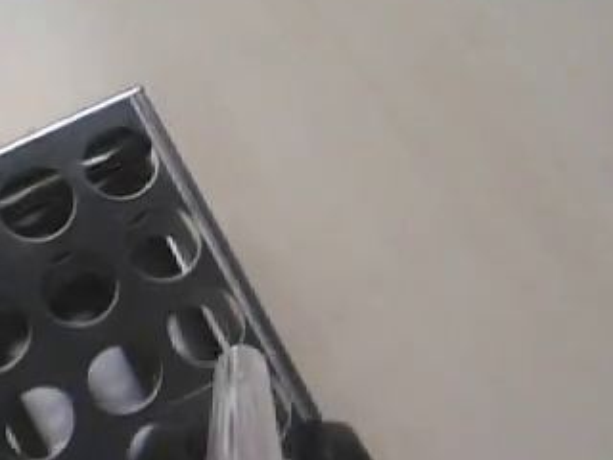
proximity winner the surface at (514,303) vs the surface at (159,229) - The surface at (159,229)
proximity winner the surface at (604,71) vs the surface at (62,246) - The surface at (62,246)
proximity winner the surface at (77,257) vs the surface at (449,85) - The surface at (77,257)
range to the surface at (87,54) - 36.7 centimeters
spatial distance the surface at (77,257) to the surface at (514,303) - 18.0 centimeters
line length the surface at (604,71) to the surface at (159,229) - 22.3 centimeters
